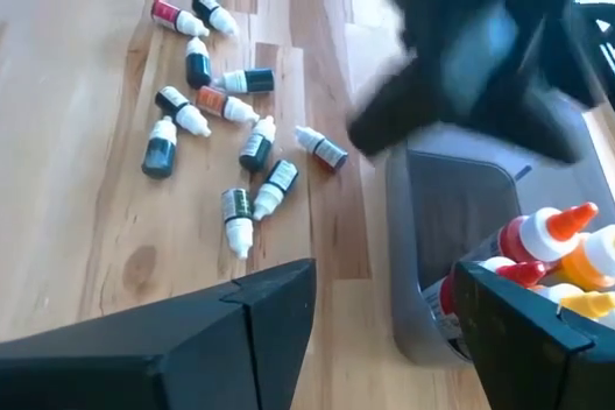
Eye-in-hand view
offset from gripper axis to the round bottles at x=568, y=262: 10.3cm to the right, 4.0cm down.
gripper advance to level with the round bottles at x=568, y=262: 8.1cm.
